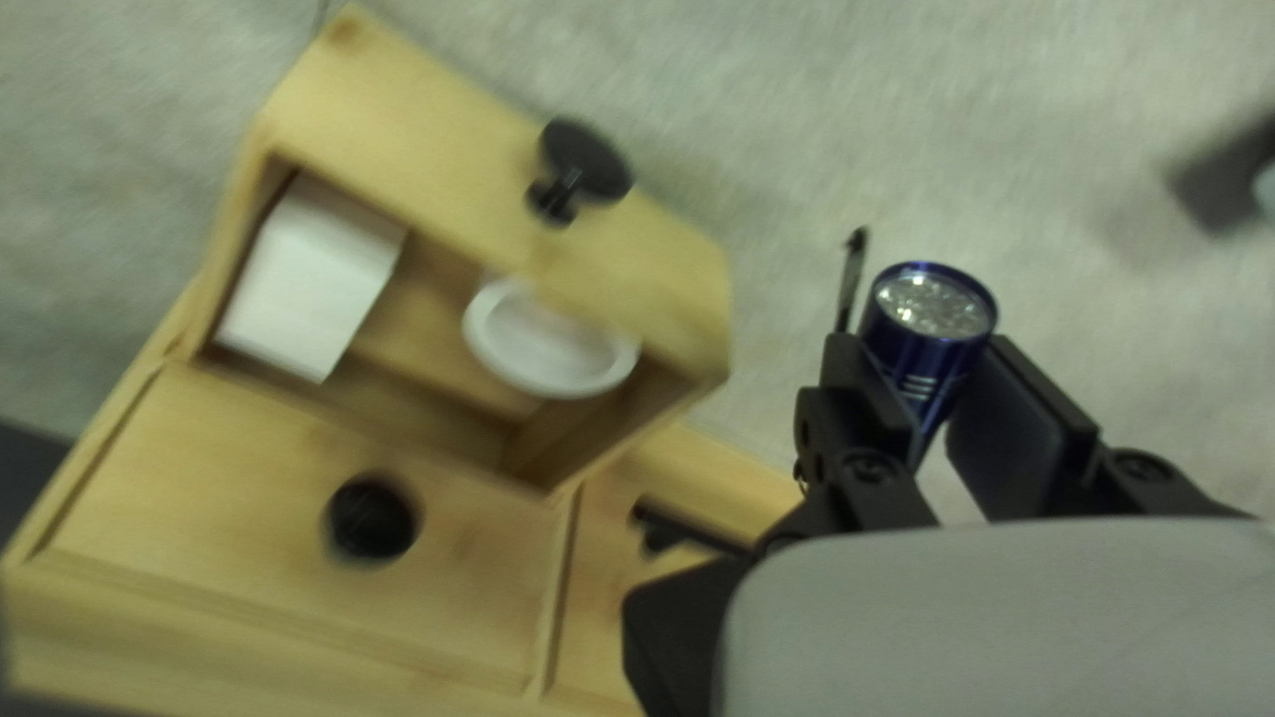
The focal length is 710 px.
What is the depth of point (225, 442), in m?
0.239
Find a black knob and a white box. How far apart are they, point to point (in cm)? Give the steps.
Black knob: at (372, 518), depth ≈ 23.1 cm
White box: at (312, 279), depth ≈ 23.9 cm
Gap in the image plane ≈ 8.2 cm
Depth gap = 23.9 - 23.1 = 0.8 cm
Straight-line distance = √(gap in the image plane² + depth gap²) = √(8.2² + 0.8²) = 8.2 cm
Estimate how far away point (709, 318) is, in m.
0.246
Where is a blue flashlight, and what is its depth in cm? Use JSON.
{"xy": [926, 324], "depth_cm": 14.6}
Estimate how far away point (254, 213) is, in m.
0.209
